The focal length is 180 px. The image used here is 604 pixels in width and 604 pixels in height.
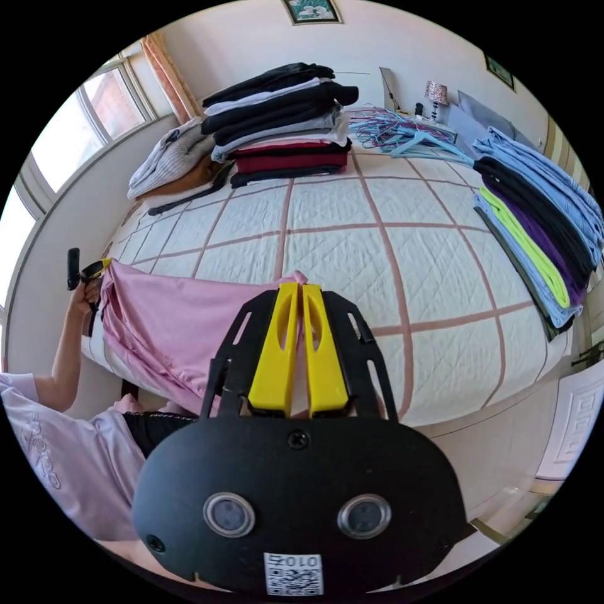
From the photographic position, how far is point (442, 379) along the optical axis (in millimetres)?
188

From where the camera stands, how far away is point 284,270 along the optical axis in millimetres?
284

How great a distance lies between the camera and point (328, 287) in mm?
260

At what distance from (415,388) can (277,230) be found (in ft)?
1.164

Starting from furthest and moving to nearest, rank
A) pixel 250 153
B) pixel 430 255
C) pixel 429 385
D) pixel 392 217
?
1. pixel 250 153
2. pixel 392 217
3. pixel 430 255
4. pixel 429 385

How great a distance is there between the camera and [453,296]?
21.7 cm

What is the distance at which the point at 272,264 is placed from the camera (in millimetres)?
293

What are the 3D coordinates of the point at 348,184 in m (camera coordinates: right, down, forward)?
(0.114, -0.310, 0.363)

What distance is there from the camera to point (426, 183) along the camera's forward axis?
331 millimetres

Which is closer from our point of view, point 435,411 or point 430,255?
point 435,411

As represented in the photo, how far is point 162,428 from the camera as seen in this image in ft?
0.835

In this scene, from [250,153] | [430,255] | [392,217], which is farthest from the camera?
[250,153]

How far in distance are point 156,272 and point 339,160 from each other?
1.790 feet

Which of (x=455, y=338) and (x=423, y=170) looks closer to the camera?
(x=455, y=338)

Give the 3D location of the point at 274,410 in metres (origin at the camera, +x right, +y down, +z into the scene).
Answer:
(-0.010, 0.038, 0.060)

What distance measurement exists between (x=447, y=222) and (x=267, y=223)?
388 mm

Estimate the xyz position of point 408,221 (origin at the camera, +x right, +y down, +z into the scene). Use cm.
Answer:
(21.0, -17.5, 28.6)

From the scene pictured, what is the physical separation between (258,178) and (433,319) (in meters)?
0.548

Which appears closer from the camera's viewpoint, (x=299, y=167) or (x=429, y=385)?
(x=429, y=385)

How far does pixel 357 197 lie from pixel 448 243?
21.3cm

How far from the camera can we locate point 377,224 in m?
0.294

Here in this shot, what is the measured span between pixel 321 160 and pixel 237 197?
0.249 meters

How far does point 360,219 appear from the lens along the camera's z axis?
305 mm
